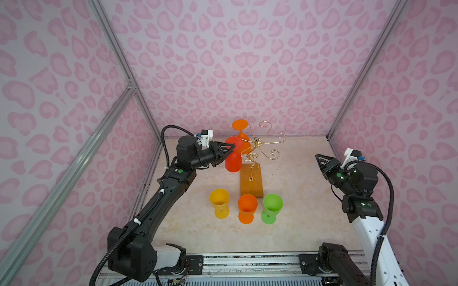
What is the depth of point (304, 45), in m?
0.841
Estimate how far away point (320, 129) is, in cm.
122.7
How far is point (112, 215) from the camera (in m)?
0.816
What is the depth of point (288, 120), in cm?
117.3
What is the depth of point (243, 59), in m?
0.885
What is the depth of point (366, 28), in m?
0.779
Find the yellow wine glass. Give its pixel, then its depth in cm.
(219, 197), 83.3 cm
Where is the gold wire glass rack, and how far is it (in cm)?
(257, 142), 76.5 cm
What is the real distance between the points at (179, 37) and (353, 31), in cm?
77.5
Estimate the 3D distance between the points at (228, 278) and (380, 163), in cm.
86.0
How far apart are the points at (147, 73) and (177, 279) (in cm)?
96.5
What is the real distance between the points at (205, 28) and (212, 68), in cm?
17.4
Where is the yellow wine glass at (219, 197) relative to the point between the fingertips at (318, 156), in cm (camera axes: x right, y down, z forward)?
-41.2, 19.4, 10.1
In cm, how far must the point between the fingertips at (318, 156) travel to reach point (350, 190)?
18.9
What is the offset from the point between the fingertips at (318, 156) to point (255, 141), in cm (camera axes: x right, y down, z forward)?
-25.4, -6.3, 3.3
